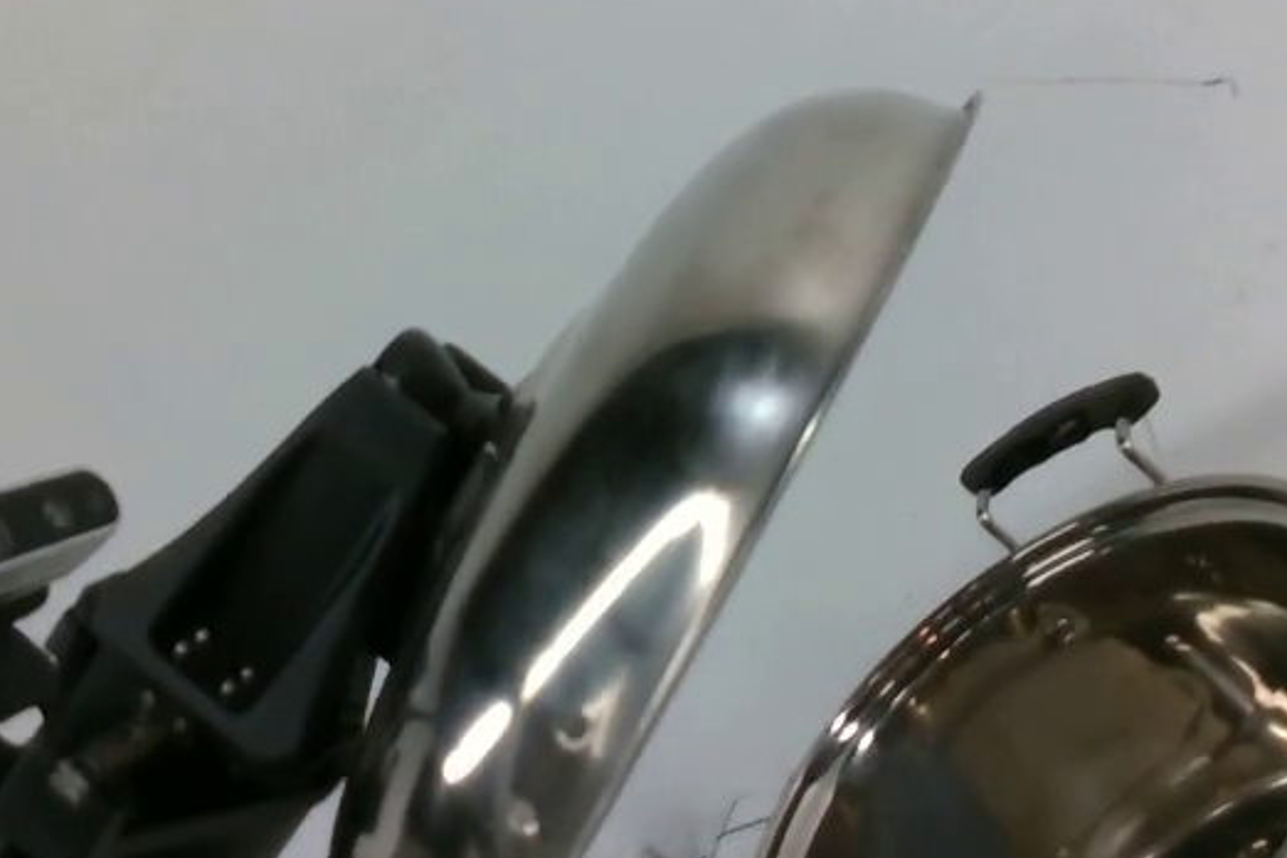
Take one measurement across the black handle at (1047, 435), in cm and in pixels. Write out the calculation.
Real size ≈ 7.4 cm
Edge pixels: (963, 480), (1151, 382)
Apparent size = √((1151 - 963)² + (480 - 382)²) = 212 px
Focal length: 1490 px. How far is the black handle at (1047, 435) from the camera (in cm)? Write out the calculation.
Depth = focal length × real size / apparent size = 1490 × 7.4 / 212 = 52.0 cm
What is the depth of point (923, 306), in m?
0.64
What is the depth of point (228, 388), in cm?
81.5
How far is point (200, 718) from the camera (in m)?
0.27
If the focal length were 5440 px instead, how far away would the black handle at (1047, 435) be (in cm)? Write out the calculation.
Depth = focal length × real size / apparent size = 5440 × 7.4 / 212 = 189.9 cm
